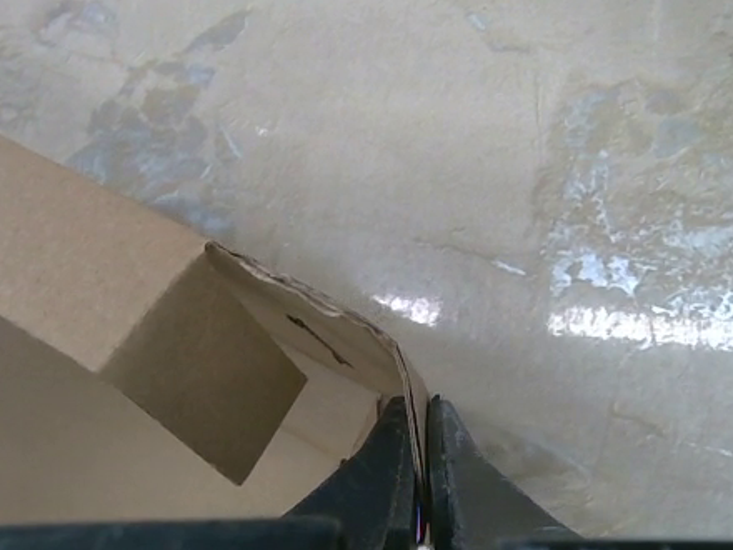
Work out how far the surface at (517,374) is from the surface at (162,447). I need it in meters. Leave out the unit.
0.144
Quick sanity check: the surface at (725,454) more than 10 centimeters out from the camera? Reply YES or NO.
YES
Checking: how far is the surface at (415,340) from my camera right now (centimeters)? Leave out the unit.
24.2
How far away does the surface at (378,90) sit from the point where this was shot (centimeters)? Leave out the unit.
27.0
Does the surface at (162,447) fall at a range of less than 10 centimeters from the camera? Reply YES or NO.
NO
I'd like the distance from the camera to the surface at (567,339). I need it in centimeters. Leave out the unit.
22.1
